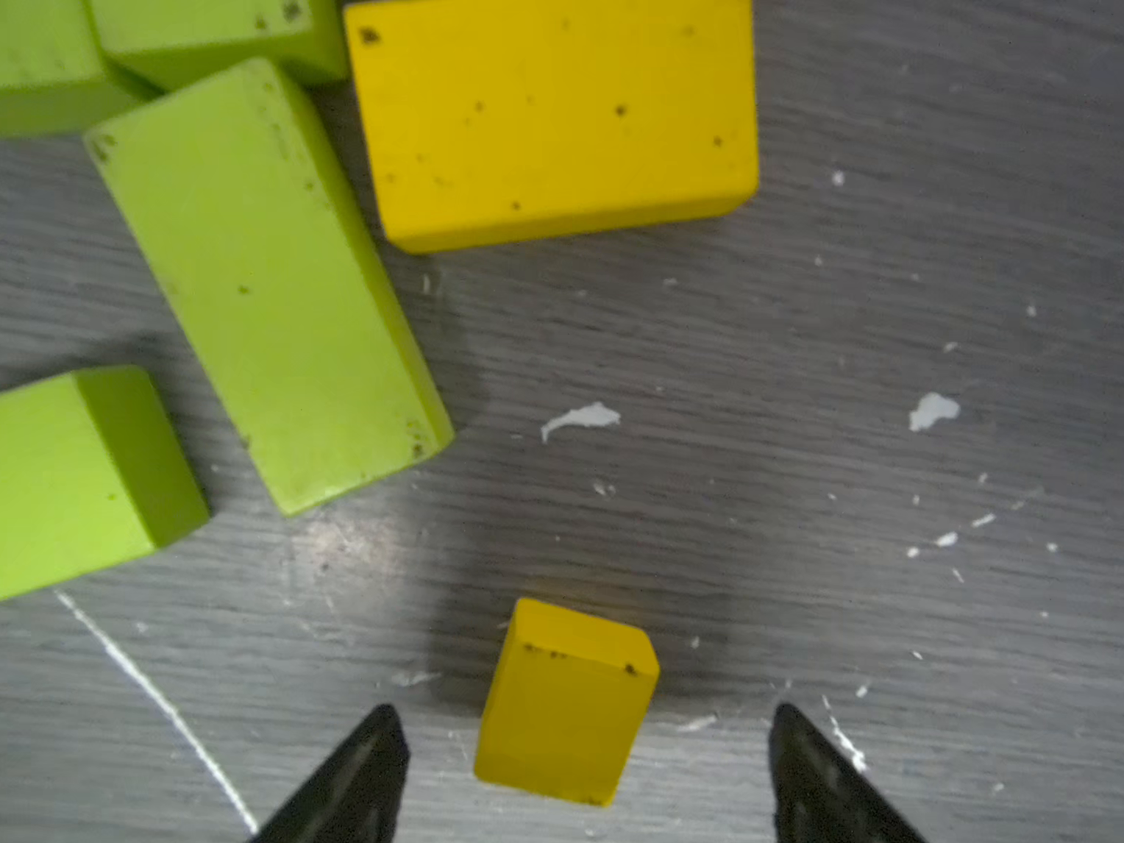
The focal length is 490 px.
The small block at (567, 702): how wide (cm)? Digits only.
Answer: 3.0
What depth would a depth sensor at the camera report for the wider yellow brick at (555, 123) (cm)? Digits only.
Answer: 7.6
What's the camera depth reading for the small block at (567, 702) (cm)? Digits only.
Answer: 9.4
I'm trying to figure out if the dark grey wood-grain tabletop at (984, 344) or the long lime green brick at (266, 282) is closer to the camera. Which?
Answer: long lime green brick
